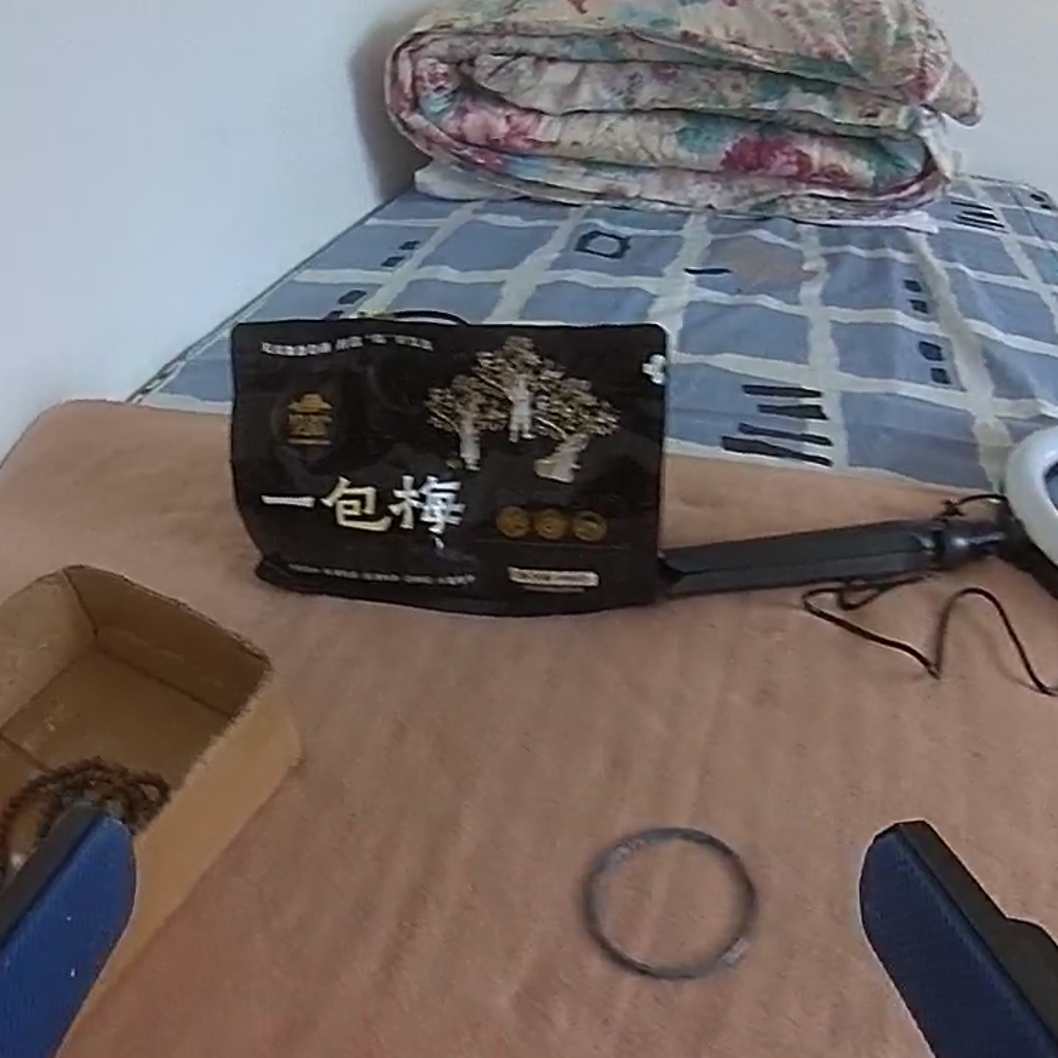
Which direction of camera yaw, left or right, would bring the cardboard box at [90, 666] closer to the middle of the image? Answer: Left
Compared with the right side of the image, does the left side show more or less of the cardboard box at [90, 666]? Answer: More
